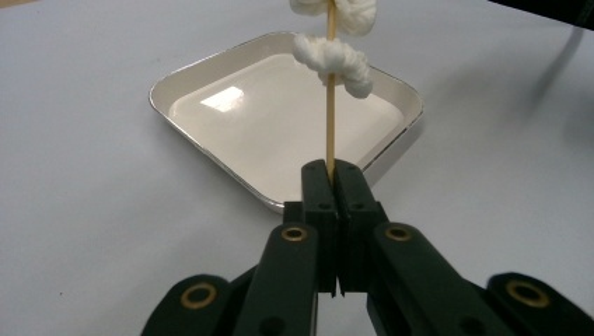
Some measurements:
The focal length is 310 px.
Q: When you look at this picture and think about how far things are from the camera, which would you say is nearer, the spot at pixel <346, 17> or the spot at pixel <301, 244>?
A: the spot at pixel <301, 244>
Q: Can you tell if the spot at pixel <388, 310> is closer to the camera than the spot at pixel <576, 107>? (yes/no)
A: yes
Q: Is the spot at pixel <264, 67> in front of the spot at pixel <502, 177>, as seen from the camera? (yes/no)
A: no
Q: Estimate depth: the spot at pixel <523, 119>. No need to be exact. Say it as you would aloud.
A: two hundred forty-four millimetres
Q: How much distance lies between the spot at pixel <502, 177> and the spot at pixel <264, 67>, point to point? No need to be exact. Say it as you would aloud.
A: one hundred ninety-seven millimetres
